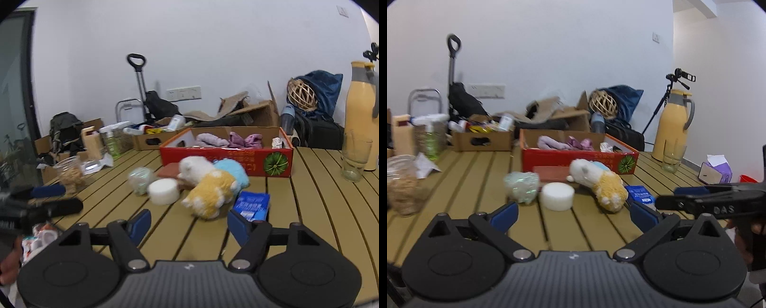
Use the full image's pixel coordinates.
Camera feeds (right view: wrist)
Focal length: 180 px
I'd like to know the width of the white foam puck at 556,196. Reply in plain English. The real-world width of the white foam puck at 556,196 is close to 62 mm.
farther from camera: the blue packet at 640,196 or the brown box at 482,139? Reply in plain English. Comparing the brown box at 482,139 and the blue packet at 640,196, the more distant object is the brown box.
